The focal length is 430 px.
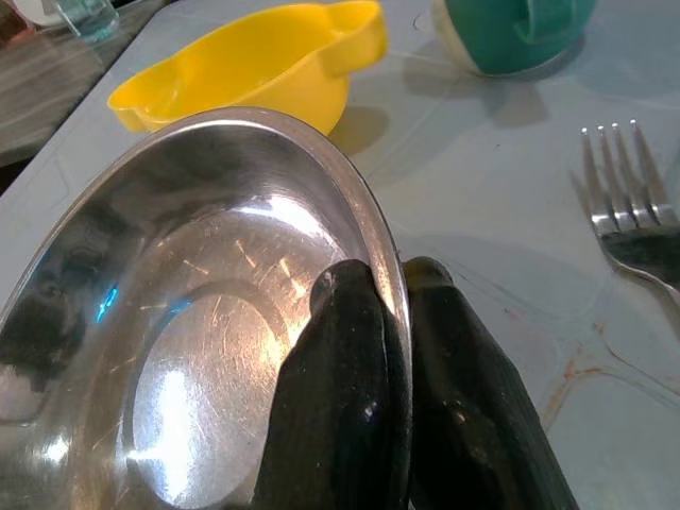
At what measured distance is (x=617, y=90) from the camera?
0.586 ft

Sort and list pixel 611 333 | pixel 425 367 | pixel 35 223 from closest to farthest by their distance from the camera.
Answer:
1. pixel 425 367
2. pixel 611 333
3. pixel 35 223

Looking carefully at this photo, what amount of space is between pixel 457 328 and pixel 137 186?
0.13m

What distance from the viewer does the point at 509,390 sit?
0.06 metres

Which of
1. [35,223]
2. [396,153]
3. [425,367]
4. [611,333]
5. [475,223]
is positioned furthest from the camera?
[35,223]

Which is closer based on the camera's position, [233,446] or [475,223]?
[233,446]

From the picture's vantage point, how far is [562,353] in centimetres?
11.8

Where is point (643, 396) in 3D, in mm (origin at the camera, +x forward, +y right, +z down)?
(106, 75, 36)

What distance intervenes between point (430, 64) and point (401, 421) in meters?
0.22

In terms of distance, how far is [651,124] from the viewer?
16.0 cm

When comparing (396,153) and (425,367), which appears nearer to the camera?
(425,367)

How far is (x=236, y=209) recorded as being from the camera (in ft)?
0.50

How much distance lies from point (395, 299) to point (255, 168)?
7.6 centimetres

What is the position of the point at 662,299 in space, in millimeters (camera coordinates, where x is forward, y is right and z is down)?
(118, 89, 14)

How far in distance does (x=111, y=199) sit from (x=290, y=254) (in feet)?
0.23

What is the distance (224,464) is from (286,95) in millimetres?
122

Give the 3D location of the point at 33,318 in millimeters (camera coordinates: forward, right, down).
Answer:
(156, -110, 25)

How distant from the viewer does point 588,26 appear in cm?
21.5

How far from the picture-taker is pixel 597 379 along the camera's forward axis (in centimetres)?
11.1

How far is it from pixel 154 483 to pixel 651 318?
15.0cm

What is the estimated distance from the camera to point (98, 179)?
15.0 cm

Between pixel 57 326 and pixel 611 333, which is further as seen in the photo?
pixel 57 326

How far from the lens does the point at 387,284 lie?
3.03 inches
